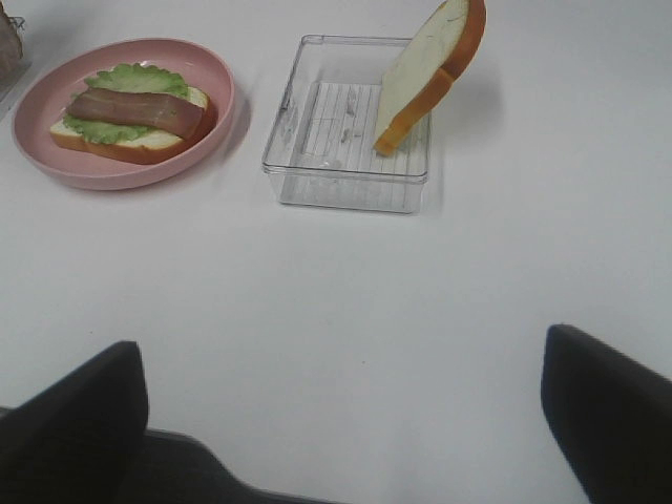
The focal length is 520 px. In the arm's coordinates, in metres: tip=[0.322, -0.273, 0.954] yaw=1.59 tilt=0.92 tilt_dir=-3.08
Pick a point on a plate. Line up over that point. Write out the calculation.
Plate: at (85, 170)
Where the gripper would land: (347, 485)
Gap right in the image ≈ -0.231 m
Gap up in the image ≈ 0.263 m
Image right, in the arm's axes = (cos(yaw), sin(yaw)) = (cos(1.59), sin(1.59)) = (-0.019, 1.000)
Image up, in the arm's axes = (-sin(yaw), cos(yaw)) = (-1.000, -0.019)
Move = gap right × image right + gap up × image up = -0.231 × (-0.019, 1.000) + 0.263 × (-1.000, -0.019) = (-0.259, -0.236) m
New position = tip + move = (0.322, -0.273) + (-0.259, -0.236) = (0.063, -0.509) m
Length of the move = √((-0.259)² + (-0.236)²) = 0.350 m
Lined up before moving (within 0.02 m)? 0.350 ≥ 0.02, so no
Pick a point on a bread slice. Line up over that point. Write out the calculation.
Bread slice: at (421, 76)
Where the gripper would land: (347, 485)
Gap right in the image ≈ 0.067 m
Gap up in the image ≈ 0.298 m
Image right, in the arm's axes = (cos(yaw), sin(yaw)) = (cos(1.59), sin(1.59)) = (-0.019, 1.000)
Image up, in the arm's axes = (-sin(yaw), cos(yaw)) = (-1.000, -0.019)
Move = gap right × image right + gap up × image up = 0.067 × (-0.019, 1.000) + 0.298 × (-1.000, -0.019) = (-0.299, 0.061) m
New position = tip + move = (0.322, -0.273) + (-0.299, 0.061) = (0.023, -0.212) m
Length of the move = √((-0.299)² + 0.061²) = 0.305 m
Lined up before moving (within 0.02 m)? 0.305 ≥ 0.02, so no
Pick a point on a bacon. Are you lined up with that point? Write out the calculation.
Bacon: at (162, 110)
Where the gripper would land: (347, 485)
Gap right in the image ≈ -0.159 m
Gap up in the image ≈ 0.305 m
Image right, in the arm's axes = (cos(yaw), sin(yaw)) = (cos(1.59), sin(1.59)) = (-0.019, 1.000)
Image up, in the arm's axes = (-sin(yaw), cos(yaw)) = (-1.000, -0.019)
Move = gap right × image right + gap up × image up = -0.159 × (-0.019, 1.000) + 0.305 × (-1.000, -0.019) = (-0.302, -0.165) m
New position = tip + move = (0.322, -0.273) + (-0.302, -0.165) = (0.020, -0.438) m
Length of the move = √((-0.302)² + (-0.165)²) = 0.344 m
Lined up (within 0.02 m)? 0.344 ≥ 0.02, so no
